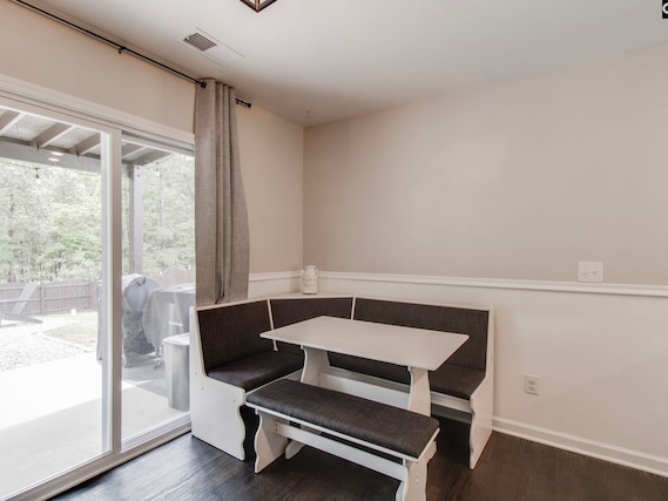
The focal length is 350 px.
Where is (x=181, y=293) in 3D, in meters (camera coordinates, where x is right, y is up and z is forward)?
(-1.12, -0.32, 2.52)

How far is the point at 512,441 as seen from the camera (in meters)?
2.38

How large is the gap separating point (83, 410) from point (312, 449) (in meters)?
1.41

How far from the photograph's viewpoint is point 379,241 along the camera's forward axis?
10.1ft

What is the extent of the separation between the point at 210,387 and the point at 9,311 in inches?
45.3

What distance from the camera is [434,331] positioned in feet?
7.66

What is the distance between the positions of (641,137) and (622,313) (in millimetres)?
1053

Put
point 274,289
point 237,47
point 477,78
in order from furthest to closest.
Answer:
point 274,289
point 477,78
point 237,47

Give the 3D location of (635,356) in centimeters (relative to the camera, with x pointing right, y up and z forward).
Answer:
(179, -63, 214)

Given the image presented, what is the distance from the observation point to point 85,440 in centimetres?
199

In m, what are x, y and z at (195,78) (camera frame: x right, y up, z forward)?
(-0.99, 1.23, 2.46)

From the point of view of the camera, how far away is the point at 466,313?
250 cm

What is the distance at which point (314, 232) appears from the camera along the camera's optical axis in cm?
345

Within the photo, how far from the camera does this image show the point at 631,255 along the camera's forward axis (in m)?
2.15

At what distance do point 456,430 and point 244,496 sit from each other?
148 cm

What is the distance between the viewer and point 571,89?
7.60 feet

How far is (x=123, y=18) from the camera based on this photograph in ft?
5.93

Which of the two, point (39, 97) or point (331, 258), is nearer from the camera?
point (39, 97)

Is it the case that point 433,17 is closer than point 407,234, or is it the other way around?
point 433,17

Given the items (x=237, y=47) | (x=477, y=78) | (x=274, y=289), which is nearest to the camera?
(x=237, y=47)

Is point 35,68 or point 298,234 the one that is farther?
point 298,234

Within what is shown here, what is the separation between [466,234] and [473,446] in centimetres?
142

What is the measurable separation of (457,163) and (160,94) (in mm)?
2162
